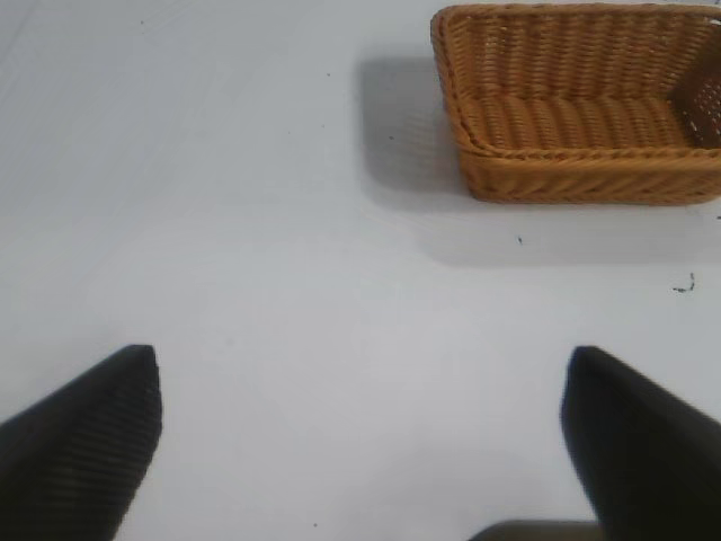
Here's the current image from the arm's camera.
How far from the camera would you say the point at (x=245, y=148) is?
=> About 45.5 centimetres.
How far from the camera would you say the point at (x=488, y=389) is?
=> About 35.3 centimetres.
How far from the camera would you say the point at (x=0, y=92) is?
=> About 46.9 centimetres.
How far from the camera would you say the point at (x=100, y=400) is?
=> About 9.8 centimetres.
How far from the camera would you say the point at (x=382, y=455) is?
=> About 32.5 centimetres.
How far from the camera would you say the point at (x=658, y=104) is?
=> About 51.2 centimetres.
